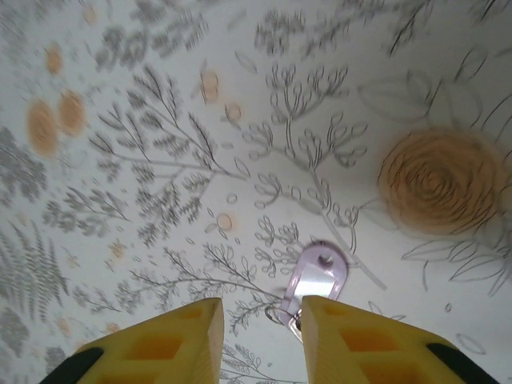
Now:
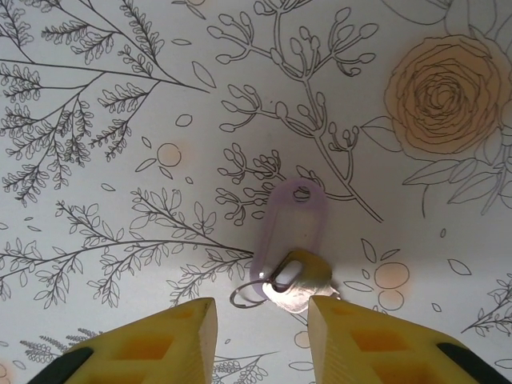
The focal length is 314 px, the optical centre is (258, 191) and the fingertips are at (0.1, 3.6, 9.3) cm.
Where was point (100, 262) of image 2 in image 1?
[188, 290]
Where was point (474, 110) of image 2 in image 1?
[467, 195]
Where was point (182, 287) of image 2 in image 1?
[237, 317]
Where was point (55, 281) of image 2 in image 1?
[164, 298]
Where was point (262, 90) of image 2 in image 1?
[281, 178]
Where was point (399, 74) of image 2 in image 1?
[389, 163]
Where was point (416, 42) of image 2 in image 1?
[402, 137]
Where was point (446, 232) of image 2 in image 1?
[452, 307]
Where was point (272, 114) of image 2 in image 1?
[289, 196]
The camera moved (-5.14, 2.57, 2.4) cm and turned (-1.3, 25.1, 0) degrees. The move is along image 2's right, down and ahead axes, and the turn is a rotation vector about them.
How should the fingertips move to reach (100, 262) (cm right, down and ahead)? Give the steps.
Same point in image 1: (188, 290)
Lens distortion: small
With the camera's turn undone = (188, 290) rotated by (1.3, -25.1, 0) degrees = (17, 304)
Parallax in x = 17 - 100 = -83 px
Pixels from centre = 17 - 258 = -241 px
Depth = (focal length · move right - pixels from centre · move ahead) / parallax = (314 · (-5.14) - (-241) · 2.4) / (-83) = (-1613.96 - (-578.4)) / (-83) = -1035.56 / (-83) = 12.5 cm
Right of the camera = (x - centre x) · depth / focal length = (100 - 258) · 12.5 / 314 = -6.3 cm
Down from the camera = (y - centre y) · depth / focal length = (262 - 191) · 12.5 / 314 = 2.8 cm
Offset = (right, down, depth) - fingertips = (-6.3, 2.8, 12.5) - (0.1, 3.6, 9.3) = (-6.4, -0.8, 3.2) cm
Between the fingers? no
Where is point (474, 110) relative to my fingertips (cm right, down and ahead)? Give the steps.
Same point in image 1: (467, 195)
Lens distortion: small
With the camera's turn undone = (467, 195) rotated by (1.3, -25.1, 0) degrees = (305, 188)
Parallax in x = 305 - 474 = -169 px
Pixels from centre = 305 - 258 = 47 px
Depth = (focal length · move right - pixels from centre · move ahead) / parallax = (314 · (-5.14) - 47 · 2.4) / (-169) = (-1613.96 - 112.8) / (-169) = -1726.76 / (-169) = 10.2 cm
Right of the camera = (x - centre x) · depth / focal length = (474 - 258) · 10.2 / 314 = 7.0 cm
Down from the camera = (y - centre y) · depth / focal length = (110 - 191) · 10.2 / 314 = -2.6 cm
Offset = (right, down, depth) - fingertips = (7.0, -2.6, 10.2) - (0.1, 3.6, 9.3) = (6.9, -6.2, 0.9) cm
Between the fingers? no
